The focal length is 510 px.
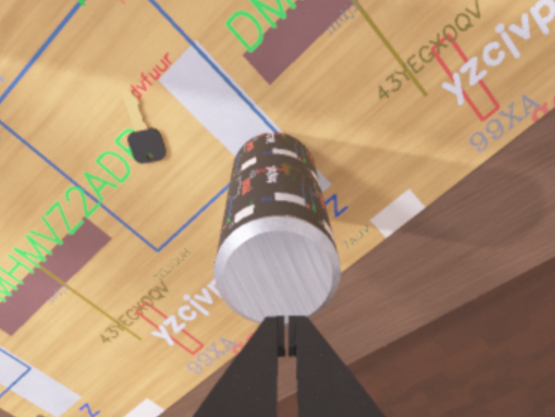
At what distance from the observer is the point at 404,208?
13.44 inches

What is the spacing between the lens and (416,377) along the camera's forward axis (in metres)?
1.193

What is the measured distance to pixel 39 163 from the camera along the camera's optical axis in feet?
1.067

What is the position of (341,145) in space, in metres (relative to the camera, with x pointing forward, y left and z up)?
(0.324, -0.041, 0.039)

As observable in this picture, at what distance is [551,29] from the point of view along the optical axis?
0.979ft

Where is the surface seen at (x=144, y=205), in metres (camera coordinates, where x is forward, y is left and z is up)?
(0.338, 0.087, 0.001)

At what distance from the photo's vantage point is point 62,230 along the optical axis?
1.128ft

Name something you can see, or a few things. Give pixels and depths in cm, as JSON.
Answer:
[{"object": "can", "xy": [276, 233], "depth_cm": 19.8}, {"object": "key", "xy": [142, 135], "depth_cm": 31.6}]

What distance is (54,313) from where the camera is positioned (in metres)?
0.370

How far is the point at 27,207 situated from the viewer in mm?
337

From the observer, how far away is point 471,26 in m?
0.297
